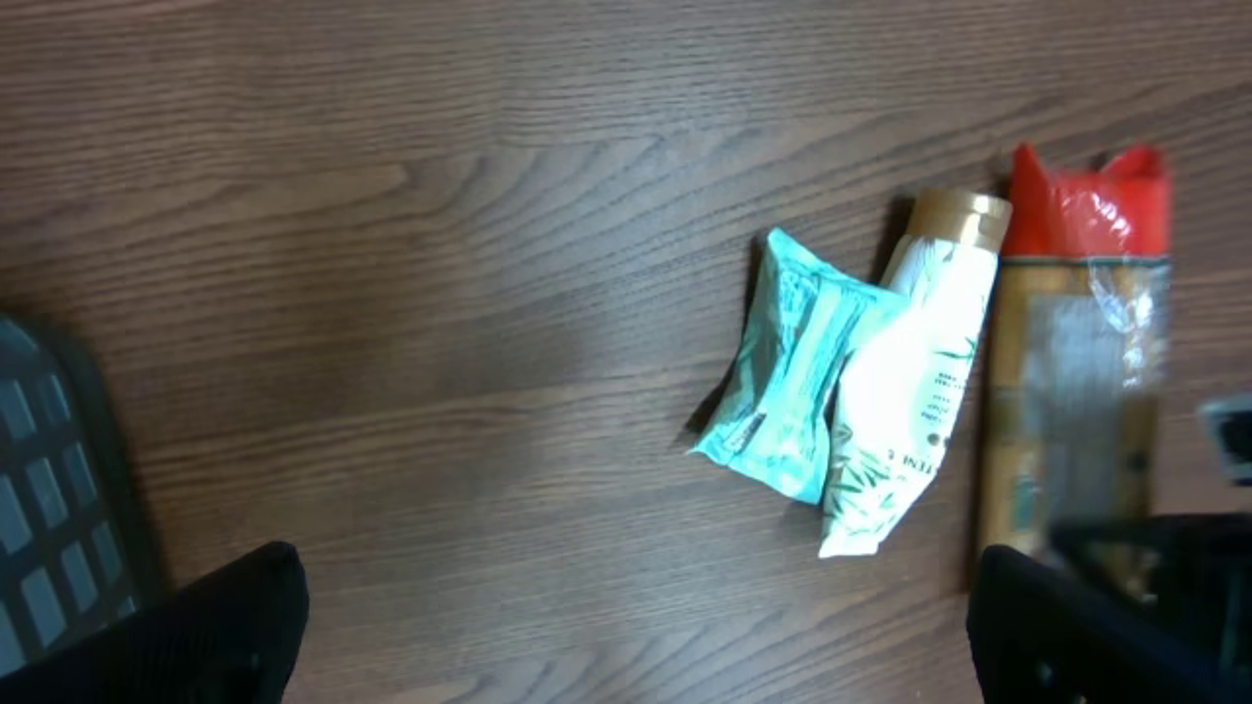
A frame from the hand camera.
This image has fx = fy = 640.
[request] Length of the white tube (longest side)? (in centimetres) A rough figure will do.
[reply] It's 20 cm long.
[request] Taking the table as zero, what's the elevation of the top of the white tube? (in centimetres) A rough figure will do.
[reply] It reaches 5 cm.
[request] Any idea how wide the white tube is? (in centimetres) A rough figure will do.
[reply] It measures about 6 cm.
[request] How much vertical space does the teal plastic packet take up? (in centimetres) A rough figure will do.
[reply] Its top is 4 cm up.
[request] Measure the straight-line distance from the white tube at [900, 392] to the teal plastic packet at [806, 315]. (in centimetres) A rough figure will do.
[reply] About 7 cm, straight-line.
